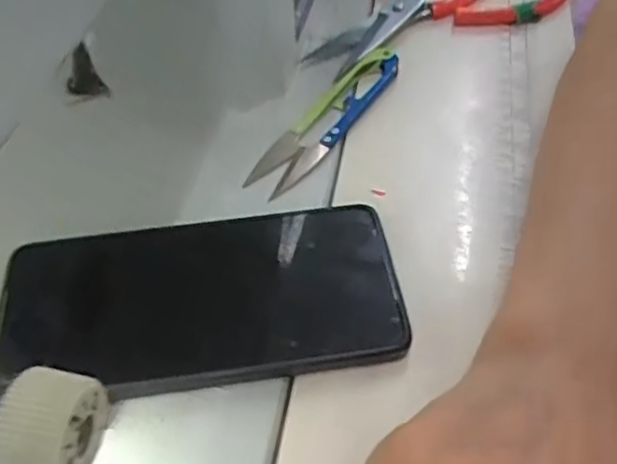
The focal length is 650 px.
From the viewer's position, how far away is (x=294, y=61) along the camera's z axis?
1.195 feet

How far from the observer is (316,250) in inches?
11.10

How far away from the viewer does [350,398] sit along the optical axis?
24.8 centimetres

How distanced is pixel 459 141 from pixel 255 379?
169 millimetres

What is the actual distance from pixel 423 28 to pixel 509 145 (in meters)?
0.115

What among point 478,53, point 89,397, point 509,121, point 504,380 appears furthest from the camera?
point 478,53

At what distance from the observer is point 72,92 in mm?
367

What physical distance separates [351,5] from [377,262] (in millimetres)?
193

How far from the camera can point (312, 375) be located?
0.827 feet

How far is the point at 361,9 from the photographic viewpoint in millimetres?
397

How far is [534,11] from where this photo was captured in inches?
16.07

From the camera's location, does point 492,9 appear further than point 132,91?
Yes

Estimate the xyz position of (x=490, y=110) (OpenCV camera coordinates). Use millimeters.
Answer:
(99, -66, 351)

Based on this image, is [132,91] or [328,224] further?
[132,91]

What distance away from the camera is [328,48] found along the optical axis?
38.5 cm

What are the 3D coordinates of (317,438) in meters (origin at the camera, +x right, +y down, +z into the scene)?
(0.003, 0.076, 0.238)

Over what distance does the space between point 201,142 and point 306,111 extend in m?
0.063

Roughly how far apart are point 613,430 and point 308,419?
104mm

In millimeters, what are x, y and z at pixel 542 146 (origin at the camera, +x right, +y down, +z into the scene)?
(112, -41, 308)

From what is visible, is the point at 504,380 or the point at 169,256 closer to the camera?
the point at 504,380

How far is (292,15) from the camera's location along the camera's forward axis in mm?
342

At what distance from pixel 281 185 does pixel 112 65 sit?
0.391 feet

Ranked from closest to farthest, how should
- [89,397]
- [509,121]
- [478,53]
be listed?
[89,397] < [509,121] < [478,53]
